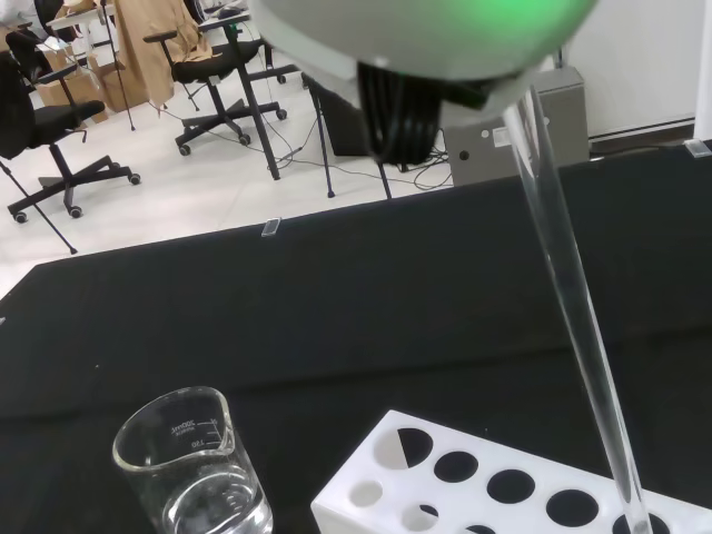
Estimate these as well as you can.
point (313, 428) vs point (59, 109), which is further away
point (59, 109)
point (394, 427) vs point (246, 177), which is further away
point (246, 177)
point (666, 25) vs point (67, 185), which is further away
point (67, 185)
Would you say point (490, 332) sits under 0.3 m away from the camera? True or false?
False
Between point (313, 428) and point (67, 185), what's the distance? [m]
3.48
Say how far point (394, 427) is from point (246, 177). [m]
3.08
